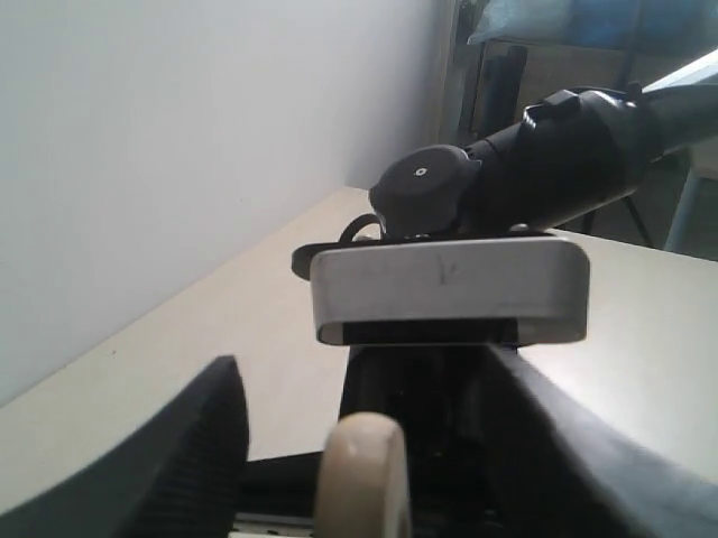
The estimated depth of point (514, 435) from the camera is 3.5 in.
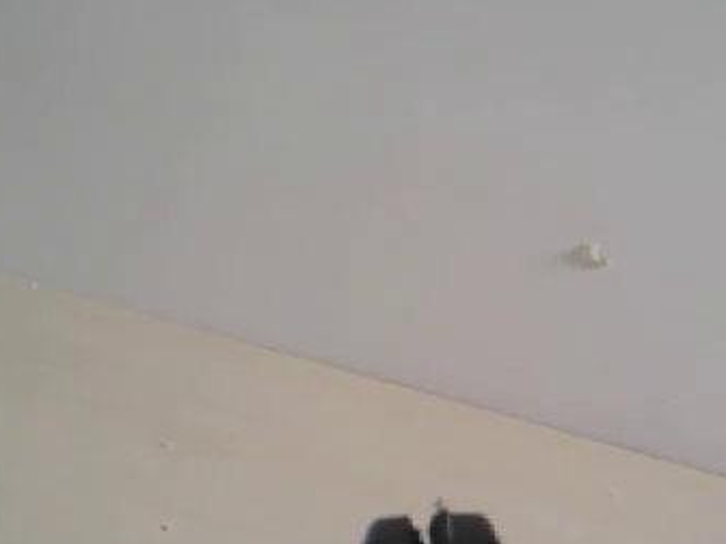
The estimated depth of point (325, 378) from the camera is 27.2 in.
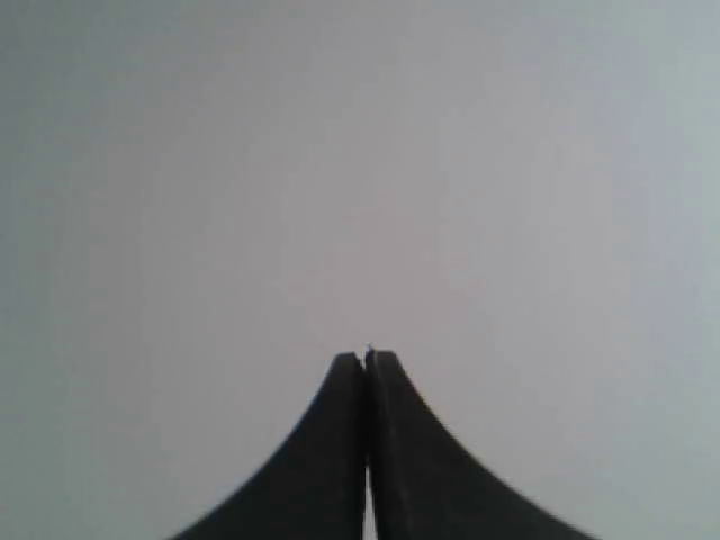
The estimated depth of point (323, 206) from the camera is 20.3 in.
